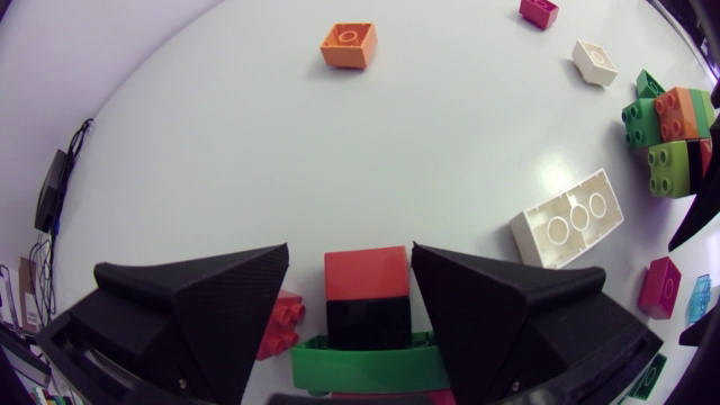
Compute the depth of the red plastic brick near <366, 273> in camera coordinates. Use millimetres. Somewhere near 96 millimetres.
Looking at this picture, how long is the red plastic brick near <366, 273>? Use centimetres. My estimate is 3.3 centimetres.
